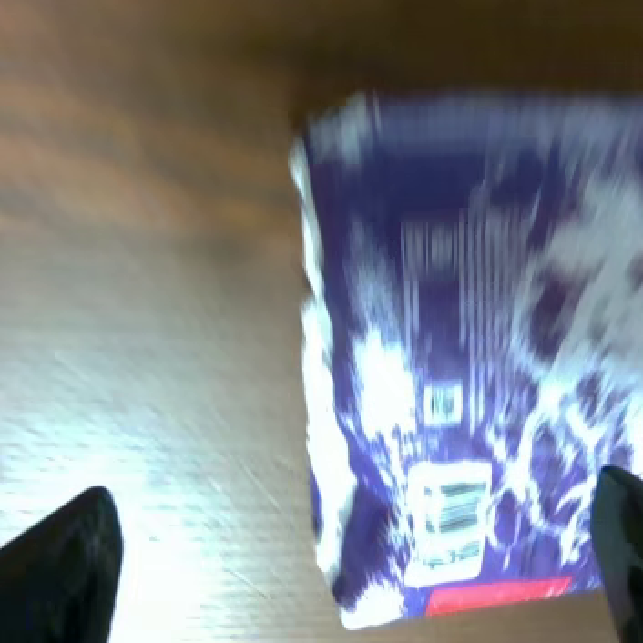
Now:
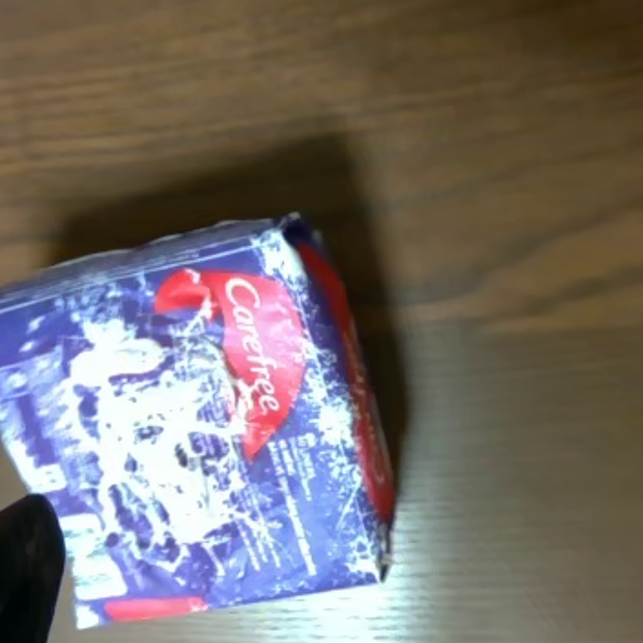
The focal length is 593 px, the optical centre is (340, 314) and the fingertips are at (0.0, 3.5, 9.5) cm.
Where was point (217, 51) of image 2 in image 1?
out of view
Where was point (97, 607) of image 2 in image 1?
[420, 596]
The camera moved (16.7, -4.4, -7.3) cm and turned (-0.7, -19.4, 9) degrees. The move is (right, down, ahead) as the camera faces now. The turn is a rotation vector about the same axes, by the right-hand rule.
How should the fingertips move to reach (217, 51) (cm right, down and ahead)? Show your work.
Same point in image 1: out of view, so can't triangulate
Depth ≈ 21.4 cm
Right of the camera = (x − centre x) × depth ÷ focal length = (217 − 340) × 21.4 ÷ 593 = -4.4 cm
Down from the camera = (y − centre y) × depth ÷ focal length = (51 − 314) × 21.4 ÷ 593 = -9.5 cm
Offset = (right, down, depth) − fingertips = (-4.4, -9.5, 21.4) − (0.0, 3.5, 9.5) = (-4.4, -13.0, 11.9) cm
Between the fingers? no
